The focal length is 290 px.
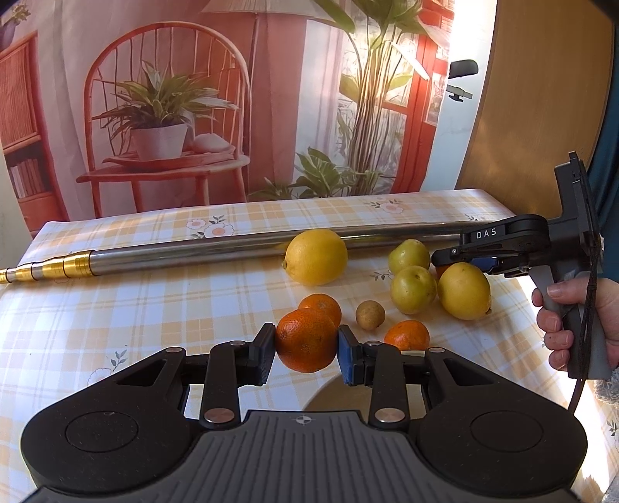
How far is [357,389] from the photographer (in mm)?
190

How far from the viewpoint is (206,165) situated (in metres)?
0.65

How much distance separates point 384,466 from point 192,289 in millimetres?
266

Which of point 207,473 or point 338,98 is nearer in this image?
point 207,473

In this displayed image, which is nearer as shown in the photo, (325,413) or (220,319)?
(325,413)

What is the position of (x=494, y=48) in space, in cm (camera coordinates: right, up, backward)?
(42.5, 47.5, -40.5)

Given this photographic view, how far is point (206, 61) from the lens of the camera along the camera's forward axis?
0.49 m

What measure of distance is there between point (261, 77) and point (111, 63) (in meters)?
0.36

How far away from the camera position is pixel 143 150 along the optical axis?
581mm

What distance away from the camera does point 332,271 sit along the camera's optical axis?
0.28 meters

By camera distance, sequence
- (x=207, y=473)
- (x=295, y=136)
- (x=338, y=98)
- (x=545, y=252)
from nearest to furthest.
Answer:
1. (x=207, y=473)
2. (x=545, y=252)
3. (x=338, y=98)
4. (x=295, y=136)

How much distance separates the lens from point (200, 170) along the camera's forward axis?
25.68 inches

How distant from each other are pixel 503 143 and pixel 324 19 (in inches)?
19.43

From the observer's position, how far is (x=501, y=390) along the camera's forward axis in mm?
60

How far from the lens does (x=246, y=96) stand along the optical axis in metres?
0.57

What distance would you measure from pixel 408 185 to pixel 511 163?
0.31 meters

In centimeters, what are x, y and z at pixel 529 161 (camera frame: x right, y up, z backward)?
(52.6, 23.1, -49.5)

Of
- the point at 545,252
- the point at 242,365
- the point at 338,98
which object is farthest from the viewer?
the point at 338,98

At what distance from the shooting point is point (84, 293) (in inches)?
9.87

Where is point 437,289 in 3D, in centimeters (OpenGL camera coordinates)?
(13.9, -2.9, -27.8)

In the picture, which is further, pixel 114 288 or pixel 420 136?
pixel 420 136

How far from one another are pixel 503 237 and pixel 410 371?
0.18 m

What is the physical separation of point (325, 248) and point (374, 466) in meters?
0.23
